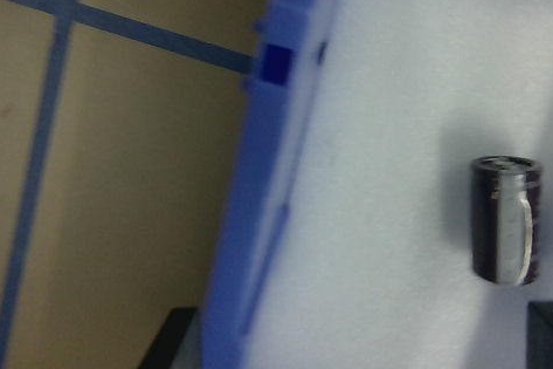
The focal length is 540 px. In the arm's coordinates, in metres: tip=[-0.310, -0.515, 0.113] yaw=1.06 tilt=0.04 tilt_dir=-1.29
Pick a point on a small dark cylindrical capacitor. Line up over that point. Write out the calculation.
Small dark cylindrical capacitor: pixel (507, 218)
Where the gripper would land: (349, 201)
Gap right in the picture: about 0.074 m
Gap up in the picture: about -0.002 m
Picture right, in the arm's axes = (cos(yaw), sin(yaw)) = (cos(1.06), sin(1.06)) = (0.489, 0.872)
Picture up, in the arm's axes = (-sin(yaw), cos(yaw)) = (-0.872, 0.489)
Move = gap right * picture right + gap up * picture up = 0.074 * (0.489, 0.872) + (-0.002) * (-0.872, 0.489) = (0.038, 0.064) m
Target = tip + move = (-0.310, -0.515) + (0.038, 0.064) = (-0.272, -0.451) m
Distance to move = sqrt(0.038^2 + 0.064^2) = 0.074 m
Lined up before moving (within 0.02 m)? 0.074 >= 0.02, so no
